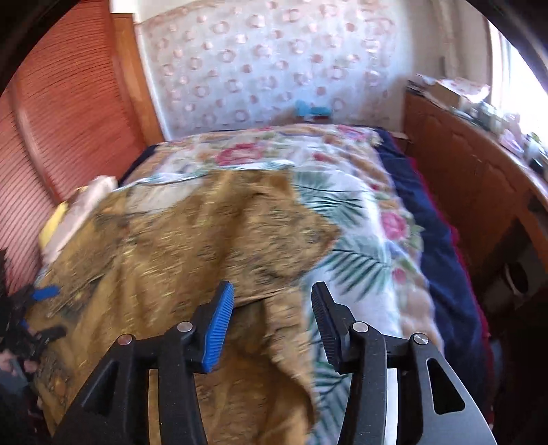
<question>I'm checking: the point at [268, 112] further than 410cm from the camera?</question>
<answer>nope</answer>
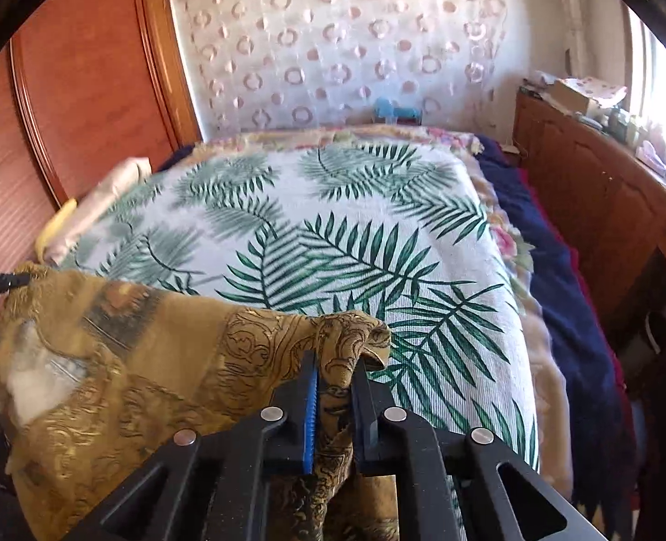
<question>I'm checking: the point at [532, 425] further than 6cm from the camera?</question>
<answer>yep</answer>
